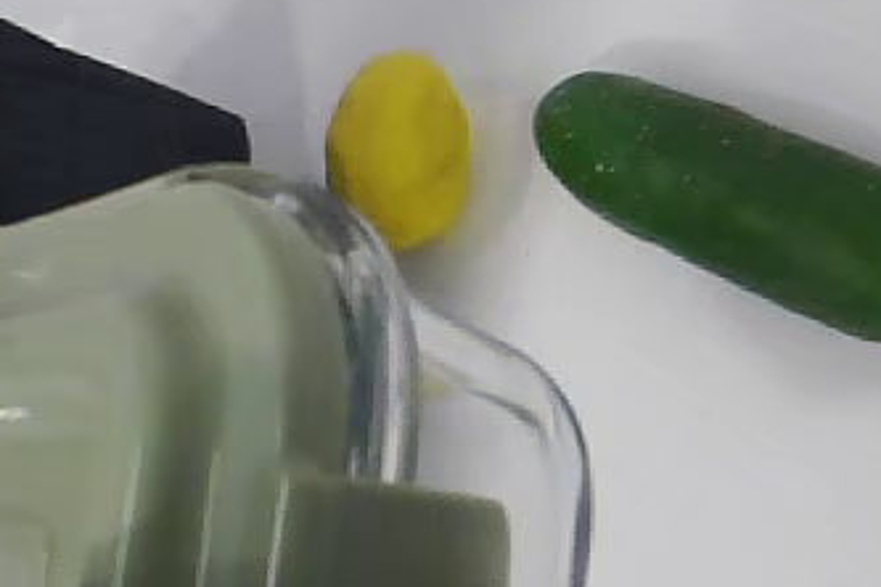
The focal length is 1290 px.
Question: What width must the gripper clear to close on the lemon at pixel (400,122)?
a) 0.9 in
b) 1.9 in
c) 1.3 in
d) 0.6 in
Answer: b) 1.9 in

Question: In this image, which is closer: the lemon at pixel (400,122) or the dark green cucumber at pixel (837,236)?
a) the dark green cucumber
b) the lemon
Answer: a) the dark green cucumber

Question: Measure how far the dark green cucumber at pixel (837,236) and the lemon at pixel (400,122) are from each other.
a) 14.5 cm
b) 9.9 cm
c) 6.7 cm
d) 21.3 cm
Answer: a) 14.5 cm

